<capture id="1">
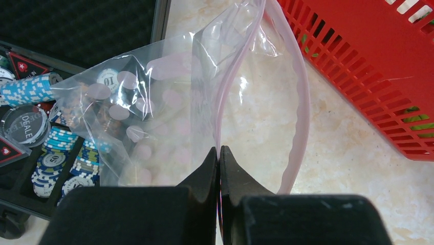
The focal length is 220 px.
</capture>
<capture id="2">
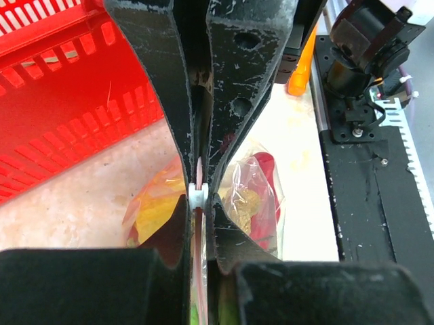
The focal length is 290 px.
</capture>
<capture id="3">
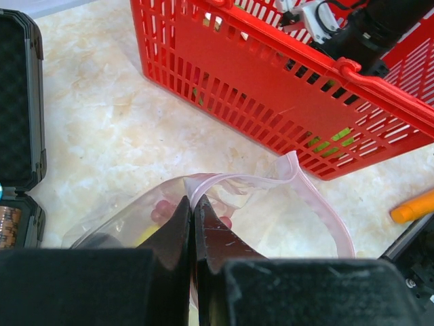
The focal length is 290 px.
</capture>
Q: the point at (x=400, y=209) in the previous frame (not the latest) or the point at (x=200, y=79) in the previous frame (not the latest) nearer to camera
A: point at (x=200, y=79) in the previous frame (not the latest)
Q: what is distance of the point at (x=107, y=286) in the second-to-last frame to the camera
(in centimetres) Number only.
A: 3.0
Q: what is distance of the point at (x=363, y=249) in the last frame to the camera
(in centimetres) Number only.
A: 49.5
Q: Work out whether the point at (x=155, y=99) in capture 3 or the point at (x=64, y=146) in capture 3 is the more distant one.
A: point at (x=155, y=99) in capture 3
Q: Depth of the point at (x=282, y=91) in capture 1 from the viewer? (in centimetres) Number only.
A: 40.4
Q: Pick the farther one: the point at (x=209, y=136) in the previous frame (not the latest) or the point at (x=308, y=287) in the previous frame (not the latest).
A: point at (x=209, y=136) in the previous frame (not the latest)
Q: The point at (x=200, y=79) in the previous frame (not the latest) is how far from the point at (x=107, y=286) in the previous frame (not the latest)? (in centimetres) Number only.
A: 9.1
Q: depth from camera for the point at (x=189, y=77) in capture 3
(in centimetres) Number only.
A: 46.1
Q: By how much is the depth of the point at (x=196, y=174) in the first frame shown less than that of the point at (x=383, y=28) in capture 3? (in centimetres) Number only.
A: 23.6
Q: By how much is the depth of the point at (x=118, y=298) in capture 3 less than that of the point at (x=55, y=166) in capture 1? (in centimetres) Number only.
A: 27.7
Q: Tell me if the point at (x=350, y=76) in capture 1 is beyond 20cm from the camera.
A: yes
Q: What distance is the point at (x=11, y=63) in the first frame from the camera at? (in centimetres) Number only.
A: 33.7
